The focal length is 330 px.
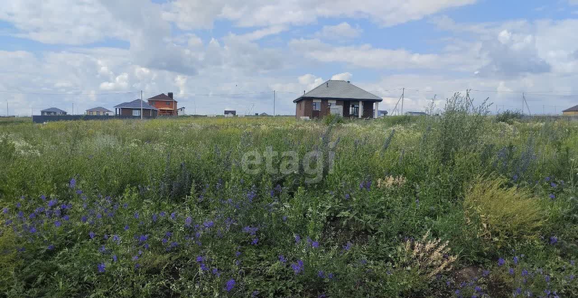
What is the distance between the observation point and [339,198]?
3814mm

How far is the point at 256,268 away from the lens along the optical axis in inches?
112

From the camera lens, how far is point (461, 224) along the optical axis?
321 cm

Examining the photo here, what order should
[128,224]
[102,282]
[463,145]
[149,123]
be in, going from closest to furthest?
[102,282] → [128,224] → [463,145] → [149,123]

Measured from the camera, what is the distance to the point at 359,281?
2650 mm

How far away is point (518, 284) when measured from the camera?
8.55ft

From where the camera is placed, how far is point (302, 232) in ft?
10.4

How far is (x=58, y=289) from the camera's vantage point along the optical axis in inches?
94.3

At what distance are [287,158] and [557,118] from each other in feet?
59.3

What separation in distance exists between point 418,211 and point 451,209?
330 millimetres

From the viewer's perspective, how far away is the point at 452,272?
2926 mm

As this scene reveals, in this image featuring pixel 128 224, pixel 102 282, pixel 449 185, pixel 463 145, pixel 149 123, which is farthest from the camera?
pixel 149 123

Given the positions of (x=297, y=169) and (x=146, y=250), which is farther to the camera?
(x=297, y=169)

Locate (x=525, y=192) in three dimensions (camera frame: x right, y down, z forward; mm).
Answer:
(2756, 503, 3811)

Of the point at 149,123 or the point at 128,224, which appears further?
the point at 149,123

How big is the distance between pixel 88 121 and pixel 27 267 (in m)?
16.4

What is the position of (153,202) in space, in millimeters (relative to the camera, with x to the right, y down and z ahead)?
(-1465, 583, 3529)

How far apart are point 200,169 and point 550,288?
3898mm

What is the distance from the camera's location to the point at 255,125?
47.7ft

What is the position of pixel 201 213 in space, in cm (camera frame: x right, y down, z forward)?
(-90, 66, 335)

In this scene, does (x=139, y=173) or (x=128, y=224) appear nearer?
(x=128, y=224)

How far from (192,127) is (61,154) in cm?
765

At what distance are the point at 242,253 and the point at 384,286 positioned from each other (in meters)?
1.26
